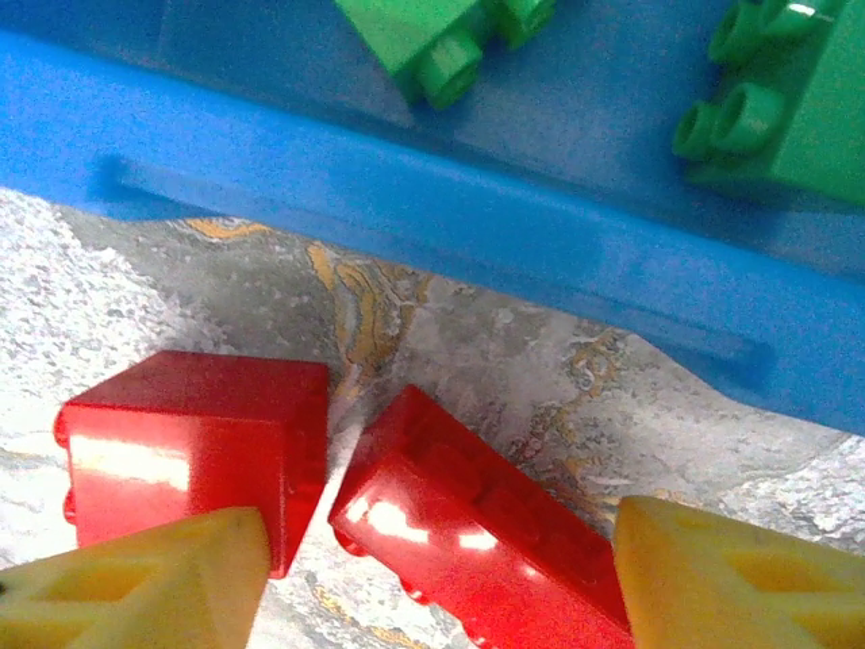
With zero at the image's left edge, would a horizontal ruler reading at the red lego at pixel (476, 540) exceed one at the red block at pixel (184, 436)? -> yes
If you average the pixel positions of the red lego at pixel (476, 540) and the red block at pixel (184, 436), is the result to the right or left of the red block at pixel (184, 436)? -> right
